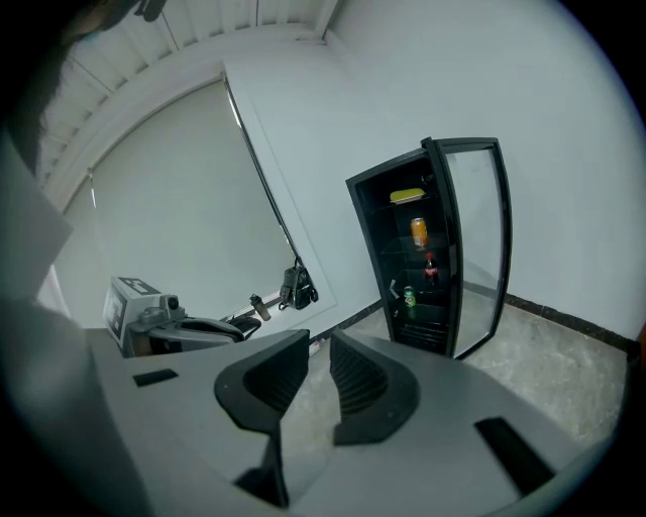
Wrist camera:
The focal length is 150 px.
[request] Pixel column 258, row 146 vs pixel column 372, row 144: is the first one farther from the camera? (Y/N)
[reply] N
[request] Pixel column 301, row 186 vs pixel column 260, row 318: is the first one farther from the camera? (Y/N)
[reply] N
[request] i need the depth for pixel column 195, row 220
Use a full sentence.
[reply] The z-distance from the camera to pixel column 195, row 220 is 96.0 centimeters.
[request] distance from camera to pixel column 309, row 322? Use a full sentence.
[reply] From the lens, pixel column 309, row 322 is about 115.6 centimeters away.
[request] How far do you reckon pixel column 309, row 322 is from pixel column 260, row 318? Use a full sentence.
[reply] The direct distance between pixel column 309, row 322 and pixel column 260, row 318 works out to 38.7 centimeters.
